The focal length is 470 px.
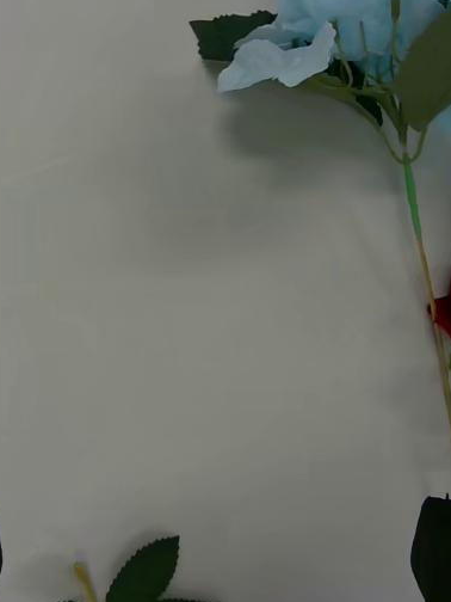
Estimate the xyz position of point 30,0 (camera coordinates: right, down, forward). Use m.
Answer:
(-0.104, -0.160, 0.237)

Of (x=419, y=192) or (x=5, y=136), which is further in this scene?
(x=419, y=192)

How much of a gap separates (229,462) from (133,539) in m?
0.06

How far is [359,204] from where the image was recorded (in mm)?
285

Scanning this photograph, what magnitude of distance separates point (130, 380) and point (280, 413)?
88 millimetres

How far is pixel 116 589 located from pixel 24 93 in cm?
26.1

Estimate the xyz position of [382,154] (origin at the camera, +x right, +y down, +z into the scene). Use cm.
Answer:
(9.7, -9.1, 29.0)

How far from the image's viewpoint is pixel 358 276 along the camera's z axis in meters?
0.28

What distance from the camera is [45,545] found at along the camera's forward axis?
23.9 cm

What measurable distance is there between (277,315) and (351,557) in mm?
150

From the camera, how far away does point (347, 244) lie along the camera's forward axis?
0.929 ft

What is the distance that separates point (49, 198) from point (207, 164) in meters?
0.09

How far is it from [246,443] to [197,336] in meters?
0.07

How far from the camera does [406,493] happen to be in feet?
0.96

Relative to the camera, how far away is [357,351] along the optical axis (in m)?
0.28

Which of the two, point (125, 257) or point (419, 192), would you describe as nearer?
point (125, 257)

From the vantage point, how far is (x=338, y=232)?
0.28 m

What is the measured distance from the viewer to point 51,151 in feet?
0.79

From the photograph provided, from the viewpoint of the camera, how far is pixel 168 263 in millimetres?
255

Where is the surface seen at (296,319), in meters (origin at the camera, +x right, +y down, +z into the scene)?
(0.041, 0.011, 0.275)

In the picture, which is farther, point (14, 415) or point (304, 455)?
point (304, 455)
